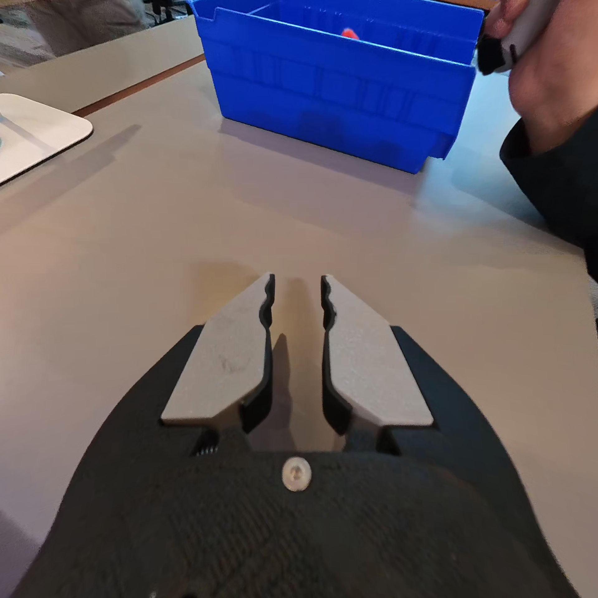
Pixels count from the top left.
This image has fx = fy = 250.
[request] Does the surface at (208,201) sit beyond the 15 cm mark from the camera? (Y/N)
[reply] Y.
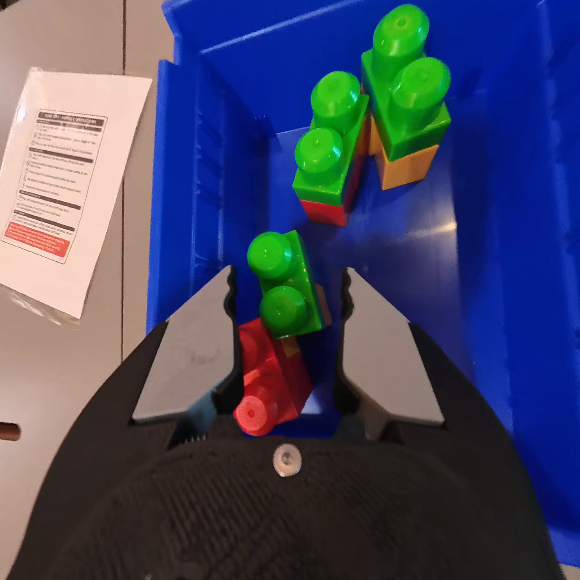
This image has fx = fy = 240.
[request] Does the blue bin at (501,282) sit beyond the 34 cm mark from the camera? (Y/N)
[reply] N.
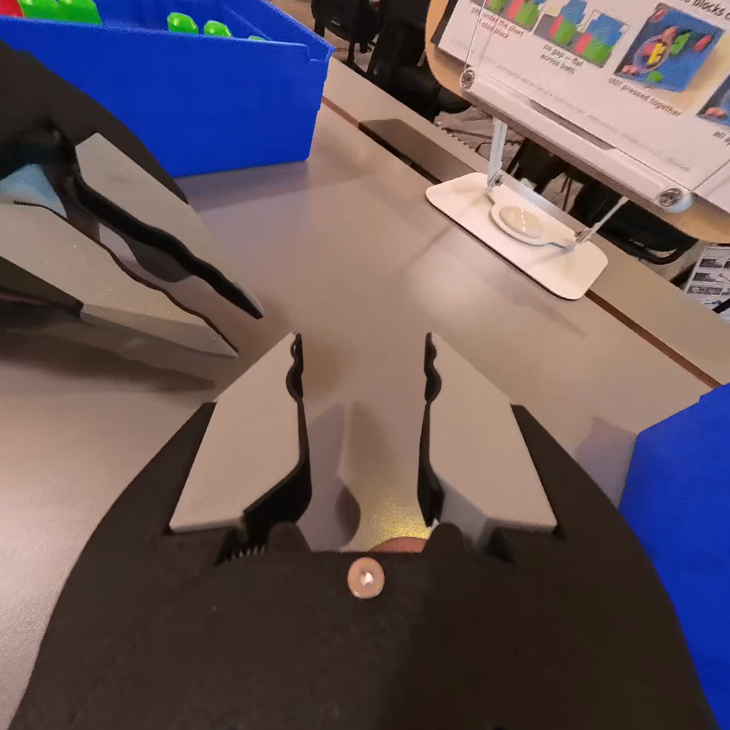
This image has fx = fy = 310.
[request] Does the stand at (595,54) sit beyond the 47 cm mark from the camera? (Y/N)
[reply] N.
